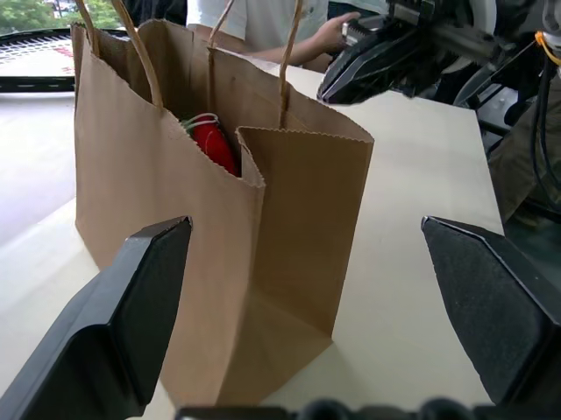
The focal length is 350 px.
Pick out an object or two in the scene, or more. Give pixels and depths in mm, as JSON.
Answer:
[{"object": "red chili plush", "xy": [213, 143], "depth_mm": 194}]

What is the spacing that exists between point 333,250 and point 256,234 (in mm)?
62

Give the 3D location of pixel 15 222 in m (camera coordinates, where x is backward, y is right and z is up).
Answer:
(-0.253, -0.198, -0.009)

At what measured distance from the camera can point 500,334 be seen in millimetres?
69

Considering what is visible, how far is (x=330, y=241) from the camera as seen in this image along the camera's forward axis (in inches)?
6.51

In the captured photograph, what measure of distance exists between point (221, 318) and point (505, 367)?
0.102 meters

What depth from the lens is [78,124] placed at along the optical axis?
233 mm

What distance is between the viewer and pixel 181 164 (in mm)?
145

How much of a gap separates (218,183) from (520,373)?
102 millimetres

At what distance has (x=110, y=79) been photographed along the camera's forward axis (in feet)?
0.606

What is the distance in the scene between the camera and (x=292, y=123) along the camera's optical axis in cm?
18.1

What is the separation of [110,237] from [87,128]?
7.3 centimetres

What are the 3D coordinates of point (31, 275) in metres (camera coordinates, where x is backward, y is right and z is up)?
(-0.222, -0.162, -0.042)

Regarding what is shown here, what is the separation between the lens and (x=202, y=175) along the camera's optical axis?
0.443 ft

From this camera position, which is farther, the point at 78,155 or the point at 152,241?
the point at 78,155

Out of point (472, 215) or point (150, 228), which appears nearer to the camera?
point (150, 228)

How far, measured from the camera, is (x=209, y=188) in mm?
133

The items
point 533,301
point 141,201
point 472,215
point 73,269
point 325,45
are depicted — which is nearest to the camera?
point 533,301
